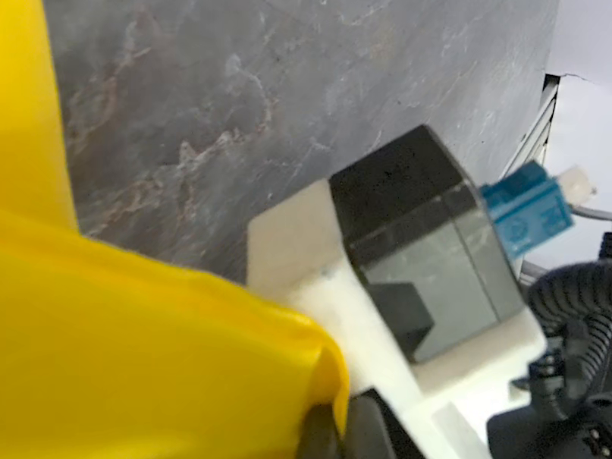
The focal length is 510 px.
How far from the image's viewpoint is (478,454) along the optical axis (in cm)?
11.9

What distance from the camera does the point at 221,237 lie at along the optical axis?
155mm

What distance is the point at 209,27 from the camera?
0.401 feet

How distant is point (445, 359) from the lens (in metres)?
0.100

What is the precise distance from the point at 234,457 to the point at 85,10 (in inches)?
3.22

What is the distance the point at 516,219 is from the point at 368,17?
110 mm

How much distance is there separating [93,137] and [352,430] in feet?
0.243

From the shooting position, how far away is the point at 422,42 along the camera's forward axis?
22.5 cm

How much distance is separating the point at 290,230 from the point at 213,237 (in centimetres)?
5.7

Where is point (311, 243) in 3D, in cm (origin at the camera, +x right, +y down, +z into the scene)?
(0.1, 0.2, 9.5)

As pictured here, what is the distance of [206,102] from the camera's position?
0.430 feet

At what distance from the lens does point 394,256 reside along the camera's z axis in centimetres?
8.7

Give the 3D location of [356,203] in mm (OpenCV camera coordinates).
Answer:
(10, -5, 97)

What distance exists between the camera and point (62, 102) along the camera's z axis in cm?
10.0

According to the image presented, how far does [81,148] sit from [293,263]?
51 mm

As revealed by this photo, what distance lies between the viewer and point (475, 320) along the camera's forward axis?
9.7 centimetres

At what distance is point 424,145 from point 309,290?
0.116 ft

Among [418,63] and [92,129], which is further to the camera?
[418,63]

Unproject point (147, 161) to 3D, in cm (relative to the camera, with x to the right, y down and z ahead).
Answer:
(-3.7, -1.6, 12.2)
